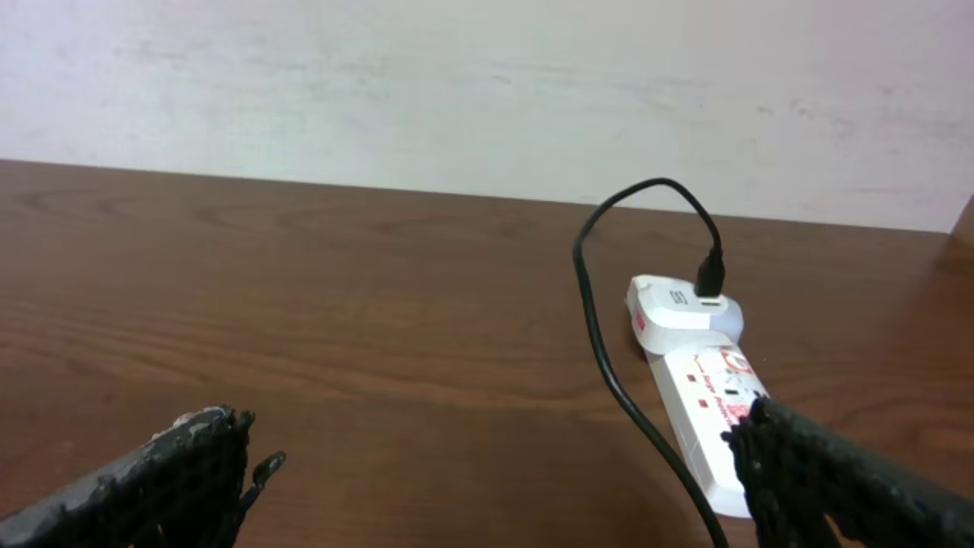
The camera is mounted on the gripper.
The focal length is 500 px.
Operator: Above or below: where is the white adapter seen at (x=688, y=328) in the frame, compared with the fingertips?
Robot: above
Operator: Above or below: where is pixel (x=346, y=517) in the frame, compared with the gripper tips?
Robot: below
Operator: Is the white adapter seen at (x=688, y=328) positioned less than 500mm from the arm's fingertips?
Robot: yep
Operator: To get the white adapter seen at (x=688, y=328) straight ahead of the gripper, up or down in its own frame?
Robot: down
